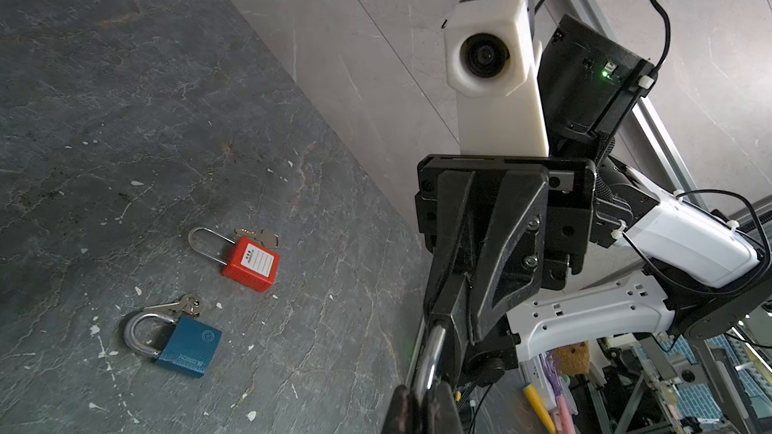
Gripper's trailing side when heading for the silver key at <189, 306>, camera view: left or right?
Right
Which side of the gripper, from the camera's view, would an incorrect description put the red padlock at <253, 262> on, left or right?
Right
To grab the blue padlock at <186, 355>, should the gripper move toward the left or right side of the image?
Left
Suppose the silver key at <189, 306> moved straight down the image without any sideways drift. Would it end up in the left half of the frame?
Yes
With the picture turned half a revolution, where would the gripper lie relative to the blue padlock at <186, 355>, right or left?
Left
